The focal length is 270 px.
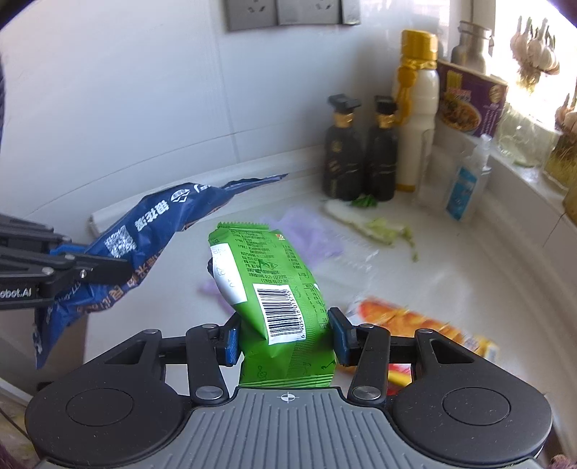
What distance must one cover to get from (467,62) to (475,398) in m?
0.454

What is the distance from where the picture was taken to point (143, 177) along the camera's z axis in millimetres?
336

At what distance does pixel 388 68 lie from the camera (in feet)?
1.063

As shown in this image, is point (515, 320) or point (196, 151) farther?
point (196, 151)

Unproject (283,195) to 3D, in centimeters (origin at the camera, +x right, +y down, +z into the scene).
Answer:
(-1.0, -8.4, 41.3)

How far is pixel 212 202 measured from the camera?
18.5 cm

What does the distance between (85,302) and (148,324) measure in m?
0.137

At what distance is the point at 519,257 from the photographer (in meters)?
0.263

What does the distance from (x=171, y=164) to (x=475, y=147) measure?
43.5 centimetres

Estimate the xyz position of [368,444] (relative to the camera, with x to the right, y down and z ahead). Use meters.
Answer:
(0.015, 0.037, 0.040)

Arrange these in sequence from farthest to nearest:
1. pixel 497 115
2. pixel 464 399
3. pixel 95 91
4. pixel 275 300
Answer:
1. pixel 497 115
2. pixel 95 91
3. pixel 275 300
4. pixel 464 399

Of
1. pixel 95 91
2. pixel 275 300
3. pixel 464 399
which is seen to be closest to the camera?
pixel 464 399

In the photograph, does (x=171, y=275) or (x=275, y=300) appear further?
(x=171, y=275)

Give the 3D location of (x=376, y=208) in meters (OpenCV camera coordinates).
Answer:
(0.126, -0.060, 0.379)

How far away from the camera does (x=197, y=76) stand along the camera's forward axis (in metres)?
0.269

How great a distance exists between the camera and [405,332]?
0.224 meters

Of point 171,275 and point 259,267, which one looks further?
point 171,275

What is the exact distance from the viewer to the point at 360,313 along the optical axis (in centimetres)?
24.2

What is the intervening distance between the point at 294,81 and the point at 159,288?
1.061 ft

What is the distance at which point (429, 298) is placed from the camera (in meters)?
0.270

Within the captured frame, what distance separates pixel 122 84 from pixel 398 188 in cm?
42.8

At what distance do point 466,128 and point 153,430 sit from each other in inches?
18.20

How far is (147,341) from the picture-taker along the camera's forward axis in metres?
0.076
